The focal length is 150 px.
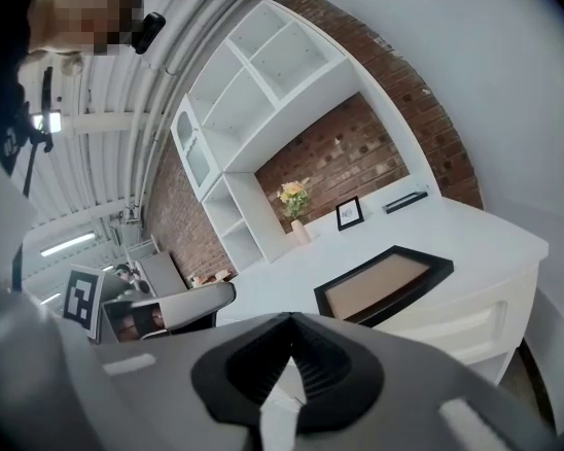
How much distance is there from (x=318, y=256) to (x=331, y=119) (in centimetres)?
67.5

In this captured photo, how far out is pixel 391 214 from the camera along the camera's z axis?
1.419 feet

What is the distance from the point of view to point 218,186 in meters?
0.805

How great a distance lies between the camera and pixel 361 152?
652mm

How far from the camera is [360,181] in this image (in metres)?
0.691

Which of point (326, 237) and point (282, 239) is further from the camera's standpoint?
point (282, 239)

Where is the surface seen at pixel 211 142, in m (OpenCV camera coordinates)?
(-0.370, -0.435, 0.739)

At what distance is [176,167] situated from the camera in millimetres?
1546

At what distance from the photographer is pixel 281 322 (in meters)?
0.097

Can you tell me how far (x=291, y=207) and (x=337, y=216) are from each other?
0.670 ft

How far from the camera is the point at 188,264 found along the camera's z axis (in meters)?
2.012

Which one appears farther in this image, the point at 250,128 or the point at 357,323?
the point at 250,128

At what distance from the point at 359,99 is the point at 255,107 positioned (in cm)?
55.4

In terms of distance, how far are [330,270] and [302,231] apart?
16.70 inches

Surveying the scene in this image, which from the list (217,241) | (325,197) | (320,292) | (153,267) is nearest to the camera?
(320,292)

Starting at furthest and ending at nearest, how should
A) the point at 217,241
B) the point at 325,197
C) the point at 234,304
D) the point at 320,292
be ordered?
the point at 217,241, the point at 325,197, the point at 234,304, the point at 320,292

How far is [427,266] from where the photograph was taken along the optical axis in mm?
127

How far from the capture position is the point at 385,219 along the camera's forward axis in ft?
1.384

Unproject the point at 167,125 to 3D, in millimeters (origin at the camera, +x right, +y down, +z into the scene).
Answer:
(-1294, -1139, 1394)

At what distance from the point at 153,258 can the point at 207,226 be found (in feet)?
4.824

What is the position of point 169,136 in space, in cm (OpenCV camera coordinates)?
(-133.4, -106.2, 151.3)

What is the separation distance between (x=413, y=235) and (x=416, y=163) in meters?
0.303

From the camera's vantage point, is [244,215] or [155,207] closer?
[244,215]
